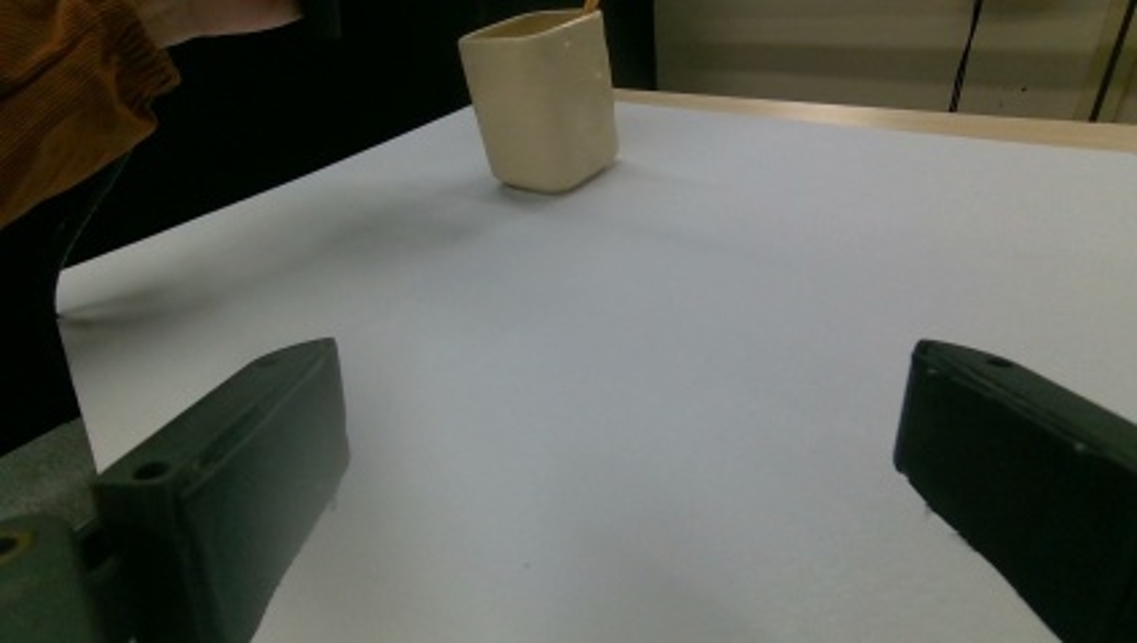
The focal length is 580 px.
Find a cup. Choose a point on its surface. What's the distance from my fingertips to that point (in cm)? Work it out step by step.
Where the fingertips would meet: pixel (613, 354), depth ~ 11.2 cm
Cup: pixel (543, 103), depth ~ 38.5 cm
Forward = object depth - fingertip depth = 38.5 - 11.2 = 27.3 cm
Right of the fingertips ~ -2.5 cm
Down from the fingertips ~ -15.0 cm
Distance = sqrt(forward**2 + right**2 + down**2) = sqrt(27.3**2 + (-2.5)**2 + (-15.0)**2) = 31.2 cm
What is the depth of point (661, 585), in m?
0.18
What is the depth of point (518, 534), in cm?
20.1
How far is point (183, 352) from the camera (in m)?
0.34
